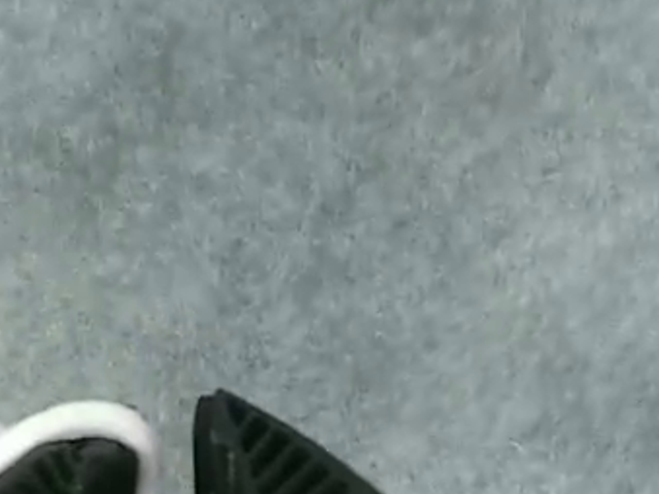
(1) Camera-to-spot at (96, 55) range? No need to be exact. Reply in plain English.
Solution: From where the picture was taken, the spot at (96, 55) is about 23cm away.
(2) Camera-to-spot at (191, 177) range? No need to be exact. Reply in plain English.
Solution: From where the picture was taken, the spot at (191, 177) is about 24cm away.
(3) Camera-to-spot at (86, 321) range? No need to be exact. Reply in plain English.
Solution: From where the picture was taken, the spot at (86, 321) is about 24cm away.
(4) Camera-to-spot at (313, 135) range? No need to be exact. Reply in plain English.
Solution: From where the picture was taken, the spot at (313, 135) is about 24cm away.
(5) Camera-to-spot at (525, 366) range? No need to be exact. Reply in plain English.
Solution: From where the picture was taken, the spot at (525, 366) is about 26cm away.
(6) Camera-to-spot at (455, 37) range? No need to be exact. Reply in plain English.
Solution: From where the picture was taken, the spot at (455, 37) is about 25cm away.
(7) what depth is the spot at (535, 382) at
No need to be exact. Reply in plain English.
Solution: From the lens, the spot at (535, 382) is about 26cm away.
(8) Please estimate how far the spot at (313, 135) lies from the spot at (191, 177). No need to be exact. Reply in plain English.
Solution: The vector from the spot at (313, 135) to the spot at (191, 177) has a length of 4cm.
